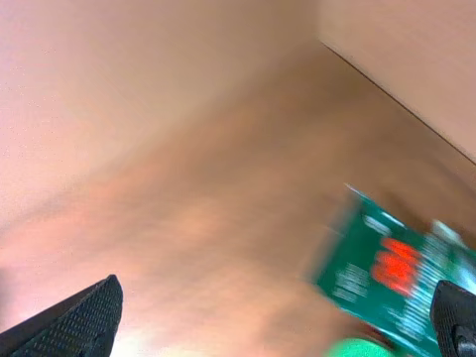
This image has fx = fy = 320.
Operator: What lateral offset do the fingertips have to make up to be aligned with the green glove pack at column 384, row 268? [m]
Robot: Right: 0.120 metres
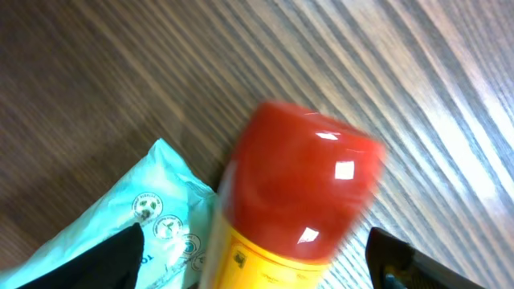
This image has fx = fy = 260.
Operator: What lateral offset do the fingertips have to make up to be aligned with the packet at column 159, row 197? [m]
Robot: Left: 0.048 metres
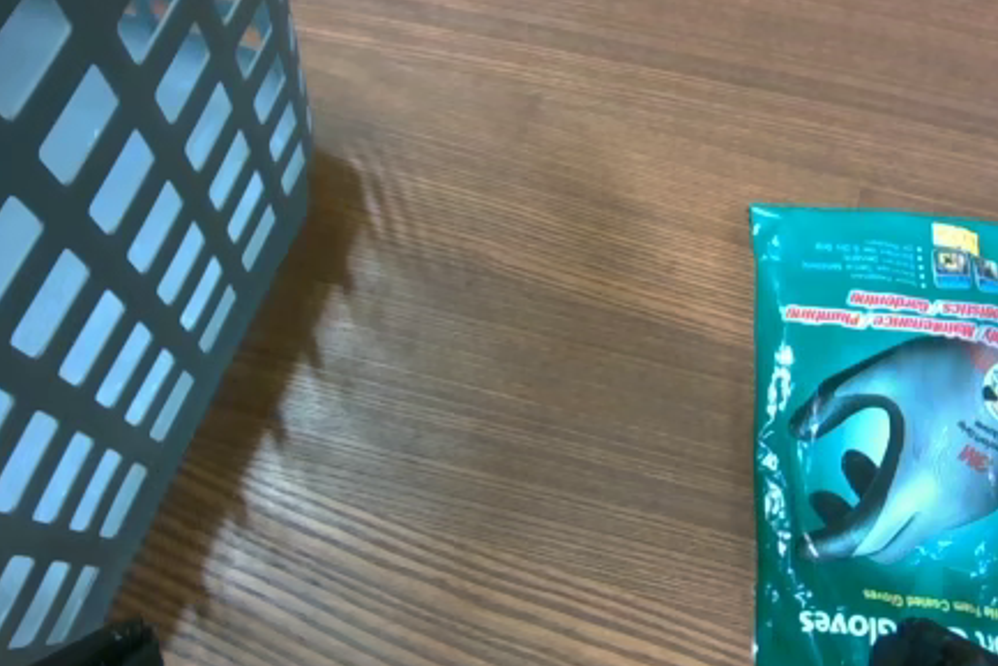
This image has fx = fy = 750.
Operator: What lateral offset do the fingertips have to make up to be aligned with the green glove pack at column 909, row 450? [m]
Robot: Right: 0.155 metres
